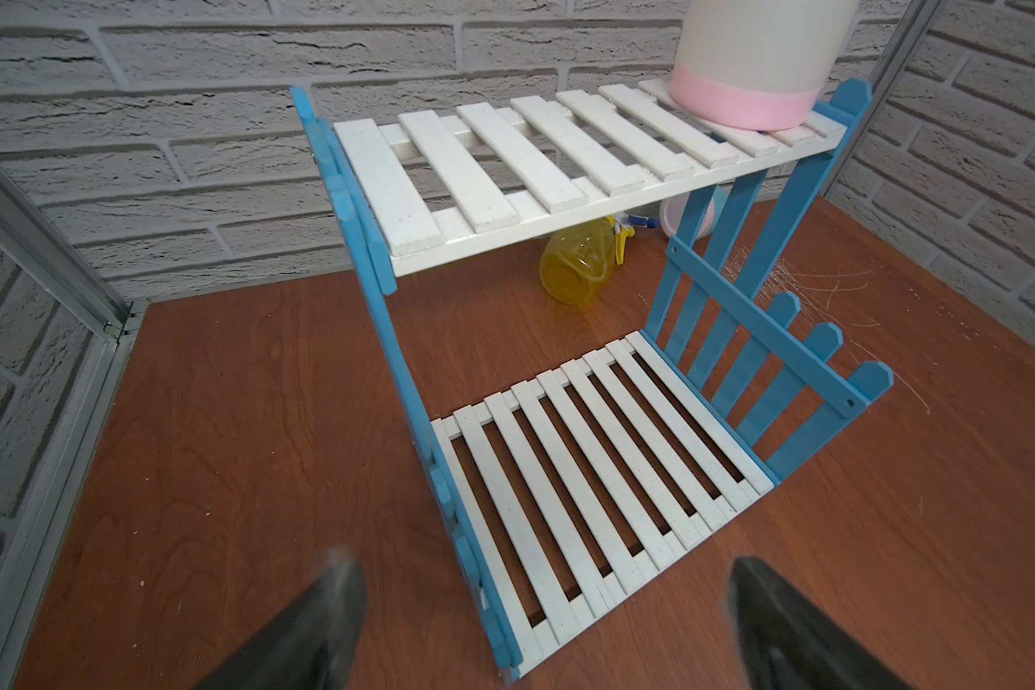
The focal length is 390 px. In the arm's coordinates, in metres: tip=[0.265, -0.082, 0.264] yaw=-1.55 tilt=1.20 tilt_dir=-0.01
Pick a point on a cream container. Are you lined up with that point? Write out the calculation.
Cream container: pixel (756, 46)
Spot straight below the gripper: (529, 675)
Gap right in the picture: about 0.099 m
Gap up in the picture: about 0.208 m
Picture right, in the arm's axes = (cos(yaw), sin(yaw)) = (cos(-1.55), sin(-1.55)) = (0.021, -1.000)
Picture up, in the arm's axes = (-sin(yaw), cos(yaw)) = (1.000, 0.021)
Move = gap right * picture right + gap up * picture up = 0.099 * (0.021, -1.000) + 0.208 * (1.000, 0.021) = (0.210, -0.095) m
New position = tip + move = (0.265, -0.082) + (0.210, -0.095) = (0.475, -0.177) m
Length of the move = sqrt(0.210^2 + (-0.095)^2) = 0.230 m
Lined up (within 0.02 m)? 0.230 >= 0.02, so no
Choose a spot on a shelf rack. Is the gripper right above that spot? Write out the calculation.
Shelf rack: pixel (544, 166)
Spot straight below the gripper: (529, 675)
Gap right in the picture: about -0.003 m
Gap up in the picture: about 0.152 m
Picture right, in the arm's axes = (cos(yaw), sin(yaw)) = (cos(-1.55), sin(-1.55)) = (0.021, -1.000)
Picture up, in the arm's axes = (-sin(yaw), cos(yaw)) = (1.000, 0.021)
Move = gap right * picture right + gap up * picture up = -0.003 * (0.021, -1.000) + 0.152 * (1.000, 0.021) = (0.152, 0.006) m
New position = tip + move = (0.265, -0.082) + (0.152, 0.006) = (0.417, -0.076) m
Length of the move = sqrt(0.152^2 + 0.006^2) = 0.152 m
Lined up (within 0.02 m)? 0.152 >= 0.02, so no
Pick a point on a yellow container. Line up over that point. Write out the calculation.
Yellow container: pixel (575, 270)
Spot straight below the gripper: (529, 675)
Gap right in the picture: about 0.046 m
Gap up in the picture: about 0.372 m
Picture right, in the arm's axes = (cos(yaw), sin(yaw)) = (cos(-1.55), sin(-1.55)) = (0.021, -1.000)
Picture up, in the arm's axes = (-sin(yaw), cos(yaw)) = (1.000, 0.021)
Move = gap right * picture right + gap up * picture up = 0.046 * (0.021, -1.000) + 0.372 * (1.000, 0.021) = (0.373, -0.038) m
New position = tip + move = (0.265, -0.082) + (0.373, -0.038) = (0.638, -0.120) m
Length of the move = sqrt(0.373^2 + (-0.038)^2) = 0.375 m
Lined up to begin with (within 0.02 m)? 0.375 >= 0.02, so no
